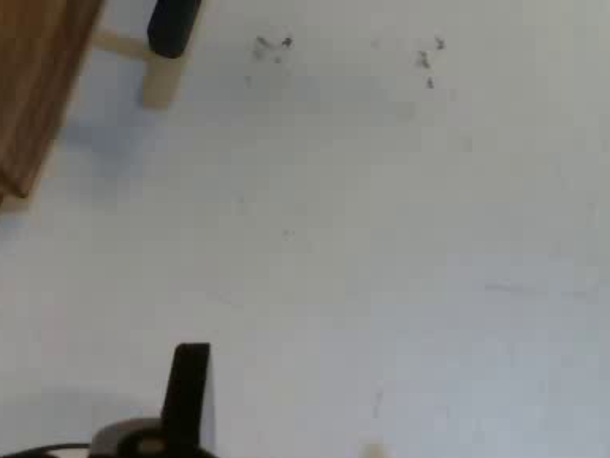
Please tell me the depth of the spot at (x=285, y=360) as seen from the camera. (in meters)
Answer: About 0.408 meters
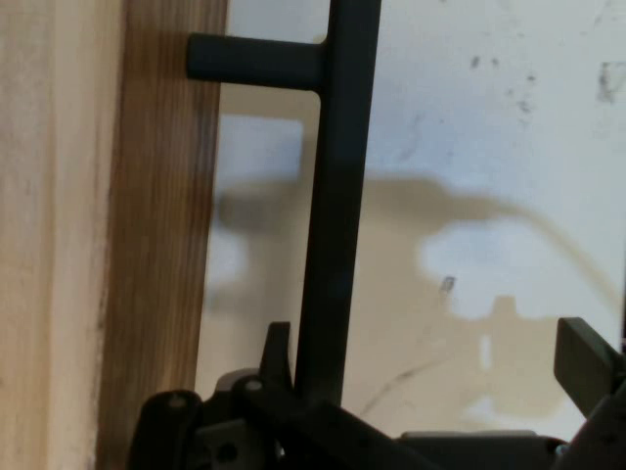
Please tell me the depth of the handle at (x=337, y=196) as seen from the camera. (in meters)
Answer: About 0.162 meters
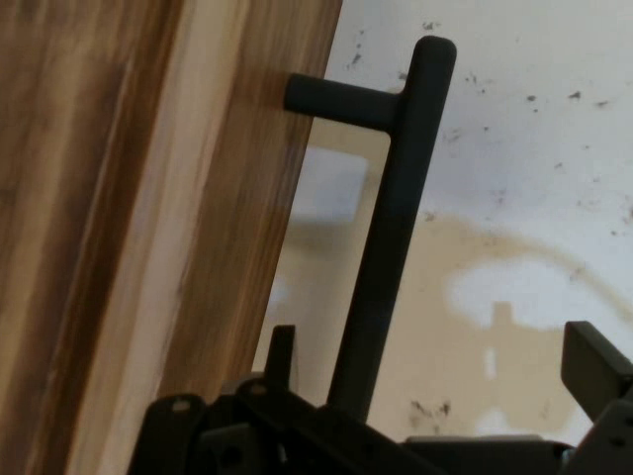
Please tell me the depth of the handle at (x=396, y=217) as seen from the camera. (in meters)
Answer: About 0.209 meters
